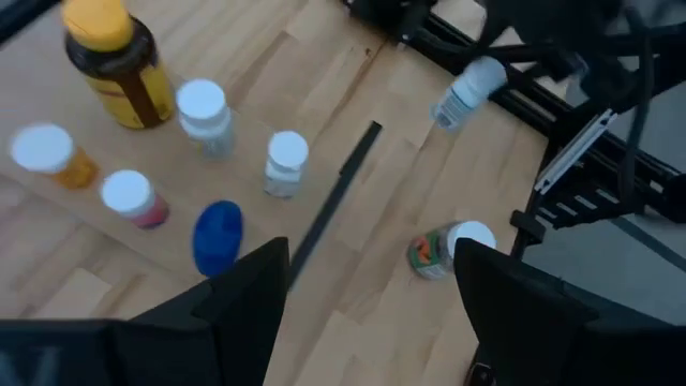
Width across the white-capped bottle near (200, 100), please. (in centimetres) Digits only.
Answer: 4.7
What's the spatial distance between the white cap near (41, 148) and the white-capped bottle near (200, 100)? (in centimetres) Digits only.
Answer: 14.3
